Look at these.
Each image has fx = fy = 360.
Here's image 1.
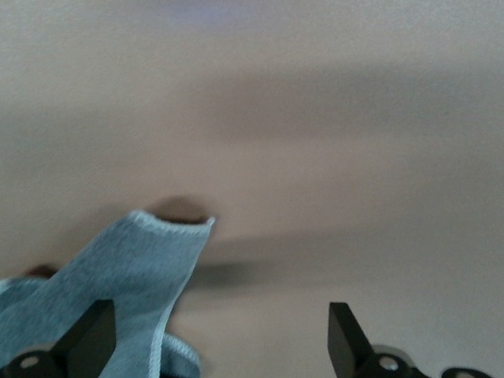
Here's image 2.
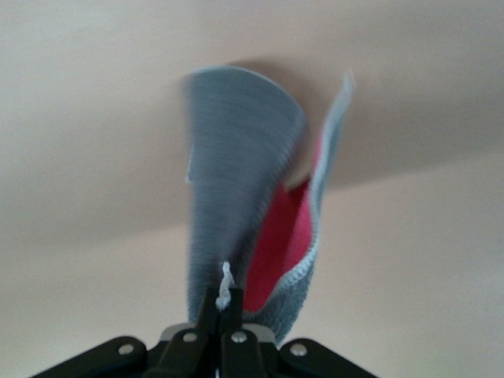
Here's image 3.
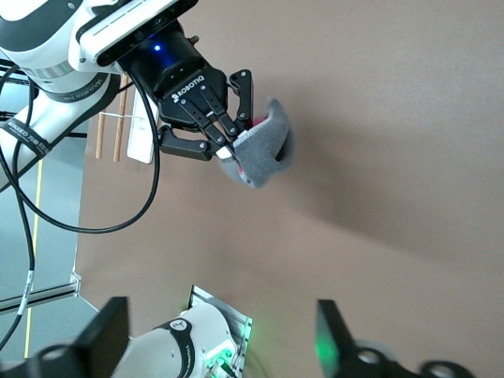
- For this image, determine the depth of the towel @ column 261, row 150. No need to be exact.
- 395 mm
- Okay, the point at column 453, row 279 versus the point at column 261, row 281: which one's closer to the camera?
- the point at column 453, row 279
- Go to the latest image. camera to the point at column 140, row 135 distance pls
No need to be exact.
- 1034 mm
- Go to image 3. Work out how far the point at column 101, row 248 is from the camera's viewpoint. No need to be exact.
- 1221 mm
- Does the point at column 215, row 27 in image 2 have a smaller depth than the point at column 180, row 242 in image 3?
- yes
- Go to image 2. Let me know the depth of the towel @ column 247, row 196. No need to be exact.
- 262 mm
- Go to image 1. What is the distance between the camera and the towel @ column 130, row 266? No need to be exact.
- 160 mm
